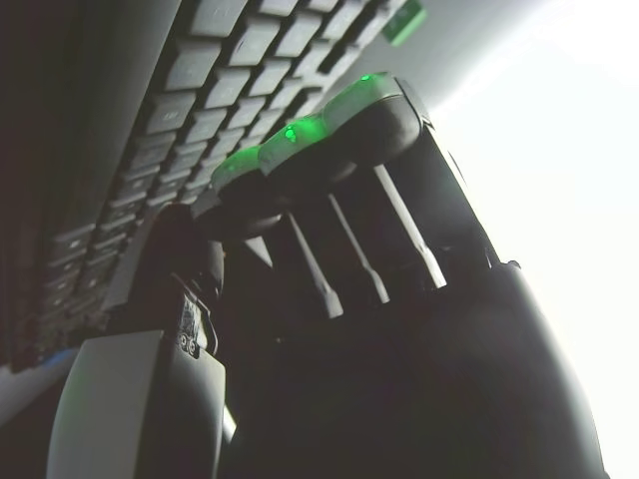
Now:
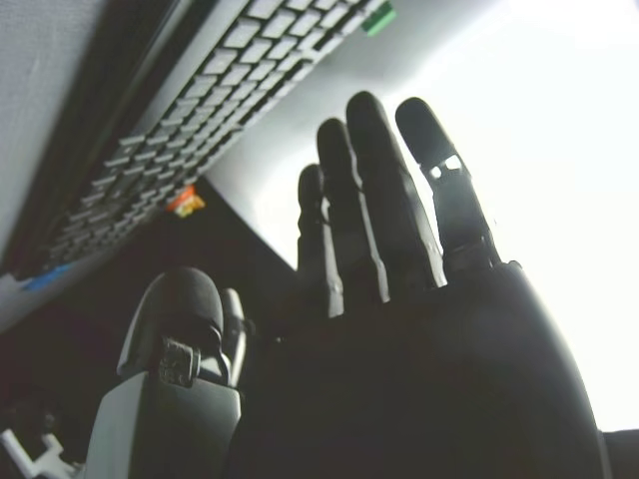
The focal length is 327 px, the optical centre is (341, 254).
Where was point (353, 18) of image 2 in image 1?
[372, 21]
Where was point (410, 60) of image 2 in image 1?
[446, 69]
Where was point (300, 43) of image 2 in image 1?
[296, 67]
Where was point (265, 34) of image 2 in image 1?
[232, 60]
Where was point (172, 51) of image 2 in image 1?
[70, 110]
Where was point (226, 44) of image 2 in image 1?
[166, 85]
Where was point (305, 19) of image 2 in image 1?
[294, 29]
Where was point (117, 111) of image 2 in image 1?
[28, 204]
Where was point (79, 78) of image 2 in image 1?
out of view
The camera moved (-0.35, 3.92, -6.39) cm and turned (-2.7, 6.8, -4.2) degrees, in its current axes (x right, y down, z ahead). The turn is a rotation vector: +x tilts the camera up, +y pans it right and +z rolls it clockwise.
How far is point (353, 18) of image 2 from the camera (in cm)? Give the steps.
Match in image 1: (372, 21)
Lens distortion: small
With the camera's turn undone = (372, 21) rotated by (2.7, -6.8, 4.2) degrees = (352, 0)
Parallax in y = 0 − 18 = -18 px
Pixels from centre = 0 − 254 = -254 px
Depth = (focal length × move down − pixels from centre × move ahead) ÷ parallax = (327 × 3.92 − (-254) × (-6.39)) ÷ (-18) = (1281.84 − 1623.06) ÷ (-18) = -341.22 ÷ (-18) = 19.0 cm
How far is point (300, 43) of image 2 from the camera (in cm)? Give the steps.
Match in image 1: (296, 67)
Lens distortion: small
With the camera's turn undone = (296, 67) rotated by (2.7, -6.8, 4.2) degrees = (269, 37)
Parallax in x = 269 − 300 = -31 px
Pixels from centre = 269 − 341 = -72 px
Depth = (focal length × move right − pixels from centre × move ahead) ÷ parallax = (327 × (-0.35) − (-72) × (-6.39)) ÷ (-31) = (-114.45 − 460.08) ÷ (-31) = -574.53 ÷ (-31) = 18.5 cm
